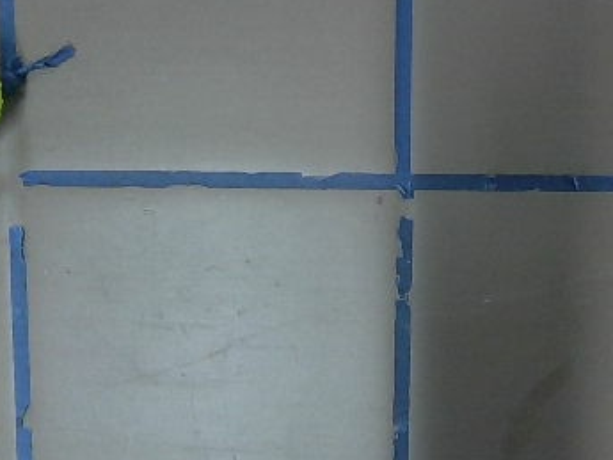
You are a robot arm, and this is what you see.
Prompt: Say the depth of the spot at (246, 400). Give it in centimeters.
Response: 53.2 centimeters.

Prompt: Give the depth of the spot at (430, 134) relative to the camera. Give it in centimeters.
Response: 49.9 centimeters.

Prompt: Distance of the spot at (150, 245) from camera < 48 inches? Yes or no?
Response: Yes.

